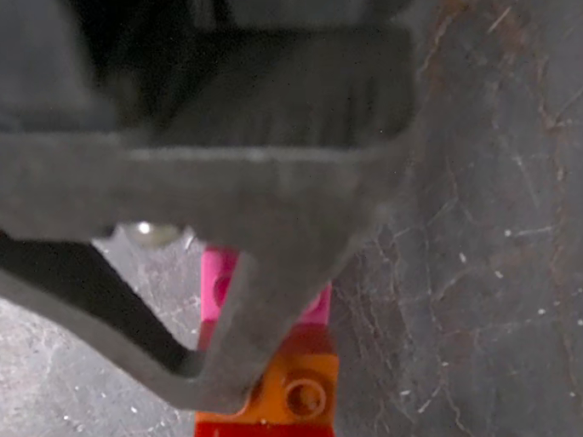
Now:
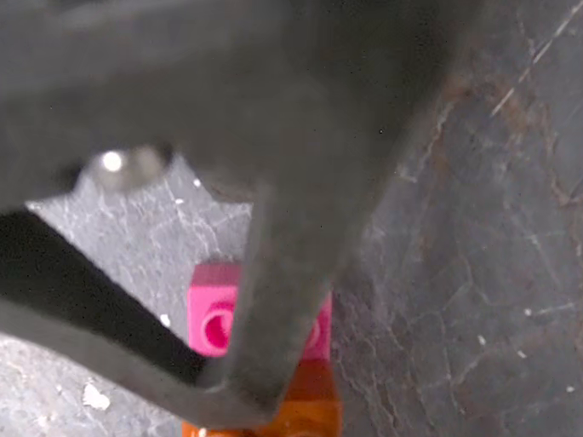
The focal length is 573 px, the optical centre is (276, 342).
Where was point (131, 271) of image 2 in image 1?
hidden
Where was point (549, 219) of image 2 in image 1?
[534, 142]
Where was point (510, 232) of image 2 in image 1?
[496, 151]
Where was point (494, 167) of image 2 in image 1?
[486, 85]
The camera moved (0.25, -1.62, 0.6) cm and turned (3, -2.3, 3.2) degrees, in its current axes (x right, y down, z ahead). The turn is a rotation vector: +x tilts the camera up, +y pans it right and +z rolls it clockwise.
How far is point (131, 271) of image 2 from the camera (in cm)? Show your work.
Same point in image 1: hidden, so can't triangulate
Estimated depth ≈ 14.4 cm
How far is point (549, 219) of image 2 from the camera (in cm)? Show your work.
Same point in image 1: (534, 142)
Lens distortion: small, but non-square pixels can throw off triangulation
Estimated depth ≈ 14.2 cm
